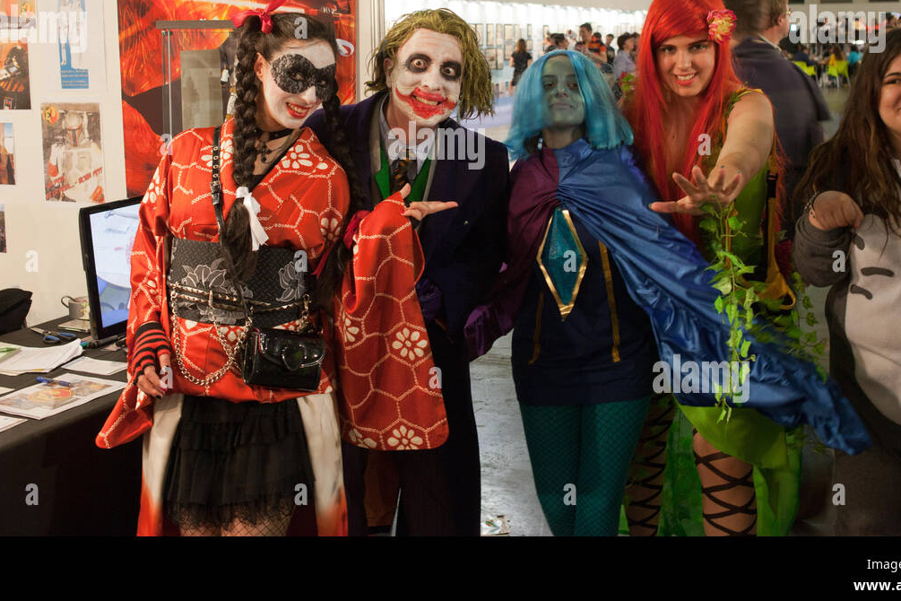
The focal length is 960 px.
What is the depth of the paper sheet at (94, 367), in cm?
296.5
